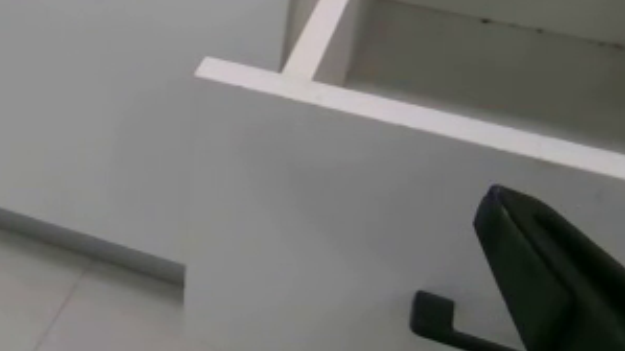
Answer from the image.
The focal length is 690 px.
In this photo, does the drawer located at (366,197) lie less than 20 cm from the point the shot was taken from? Answer: No
Quick one: depth of the spot at pixel (477,287)? Answer: Around 36.9 cm
I'm trying to figure out how much farther back the spot at pixel (178,264) is than the spot at pixel (13,136). Any idea? Answer: Around 12.3 cm
distance the spot at pixel (611,159) and the spot at pixel (410,318) Answer: Around 12.2 cm
Tell me: the spot at pixel (308,99) or the spot at pixel (596,86), which is nearer the camera? Answer: The spot at pixel (308,99)
Checking: how far is the spot at pixel (410,318) from my camera right now? Answer: Around 37.6 cm
